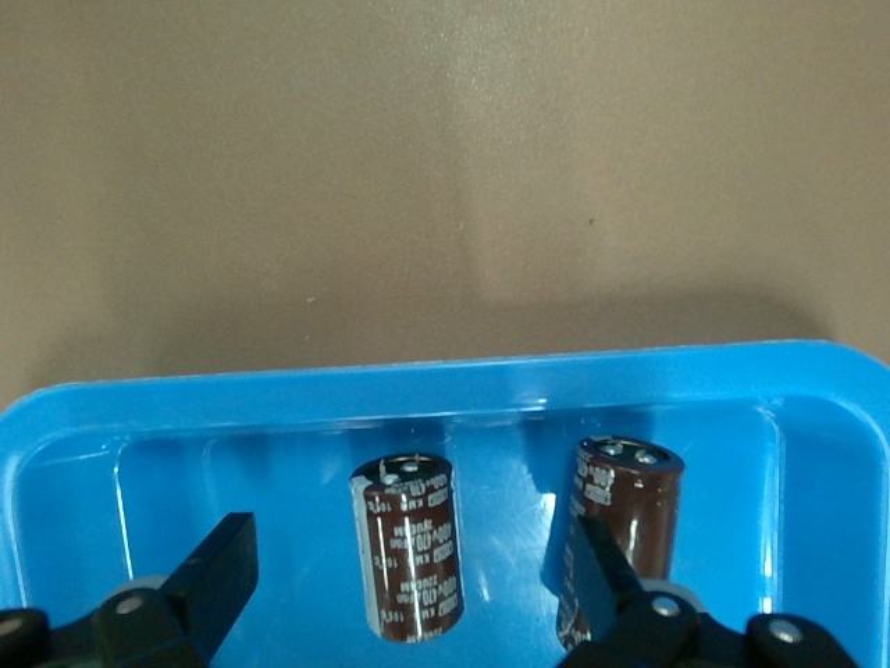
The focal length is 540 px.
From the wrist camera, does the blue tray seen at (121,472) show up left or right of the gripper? left
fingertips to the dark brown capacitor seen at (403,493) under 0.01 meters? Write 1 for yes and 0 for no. 0
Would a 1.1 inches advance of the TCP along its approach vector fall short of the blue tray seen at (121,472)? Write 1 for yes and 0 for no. 0
